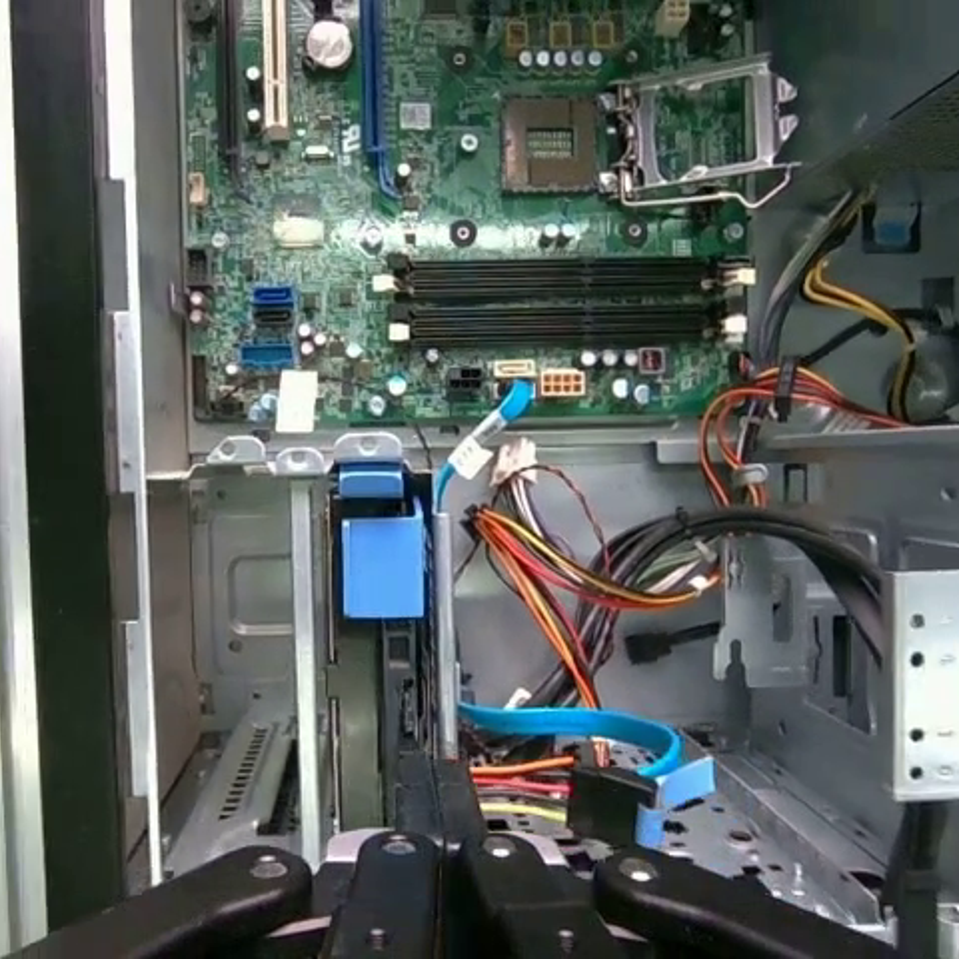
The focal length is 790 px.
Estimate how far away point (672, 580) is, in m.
0.33
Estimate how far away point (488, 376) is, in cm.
34.6
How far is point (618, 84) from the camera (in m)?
0.34
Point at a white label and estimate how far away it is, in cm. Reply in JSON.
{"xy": [298, 384], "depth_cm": 28.9}
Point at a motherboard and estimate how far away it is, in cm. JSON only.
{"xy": [418, 224], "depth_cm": 34.5}
